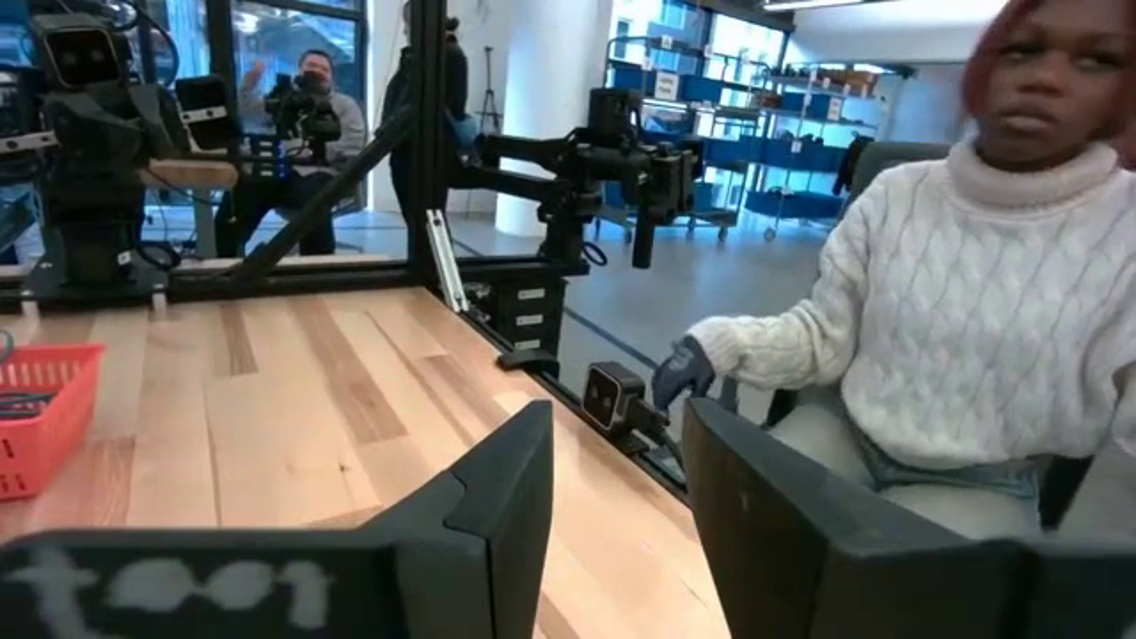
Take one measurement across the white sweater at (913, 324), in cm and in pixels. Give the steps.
True size ≈ 37.2 cm
Opposite edges: (913, 164), (913, 464)
Apparent size = 464 - 164 = 300 px
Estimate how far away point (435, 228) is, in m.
0.760
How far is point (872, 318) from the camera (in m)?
0.731
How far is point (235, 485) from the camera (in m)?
0.371
